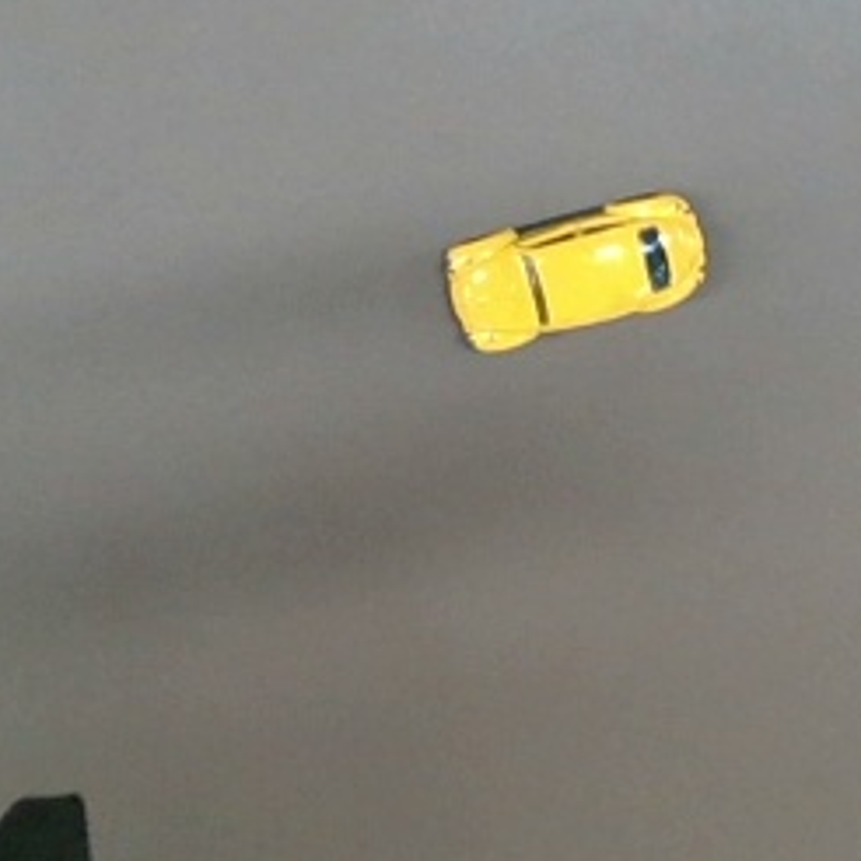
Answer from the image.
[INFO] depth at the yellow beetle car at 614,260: 55.0 centimetres
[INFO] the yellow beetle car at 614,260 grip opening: 4.6 centimetres
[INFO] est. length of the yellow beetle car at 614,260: 10.5 centimetres
